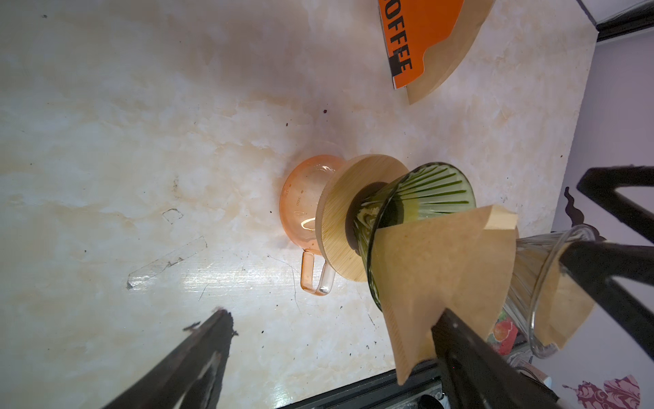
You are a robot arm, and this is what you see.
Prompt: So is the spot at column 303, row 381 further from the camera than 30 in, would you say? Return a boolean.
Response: False

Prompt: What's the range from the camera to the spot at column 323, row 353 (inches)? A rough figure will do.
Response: 12 in.

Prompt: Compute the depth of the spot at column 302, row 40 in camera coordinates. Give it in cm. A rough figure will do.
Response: 24 cm.

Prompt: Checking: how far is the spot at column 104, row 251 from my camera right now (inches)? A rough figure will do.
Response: 7 in.

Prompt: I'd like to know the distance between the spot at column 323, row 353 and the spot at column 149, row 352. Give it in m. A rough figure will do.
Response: 0.20 m.

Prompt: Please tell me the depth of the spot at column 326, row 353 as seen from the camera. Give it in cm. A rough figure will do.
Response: 31 cm.

